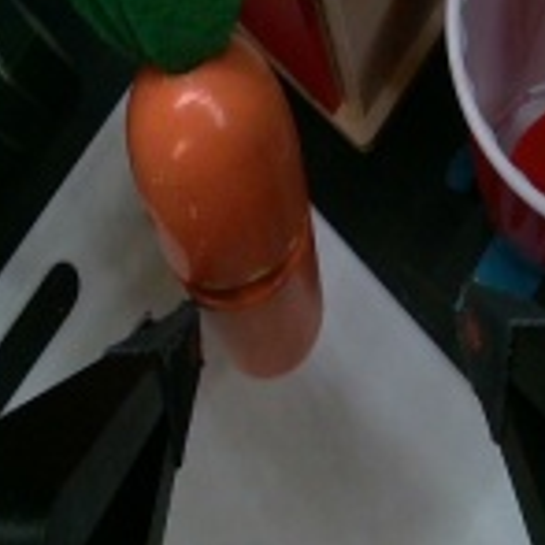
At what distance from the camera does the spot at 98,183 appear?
30.8cm.
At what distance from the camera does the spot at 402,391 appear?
24.8cm.
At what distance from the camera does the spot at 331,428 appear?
25.3cm.
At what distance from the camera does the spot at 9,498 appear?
7.7cm.
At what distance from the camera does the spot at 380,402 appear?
24.9cm.
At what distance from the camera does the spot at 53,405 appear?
9.8cm.
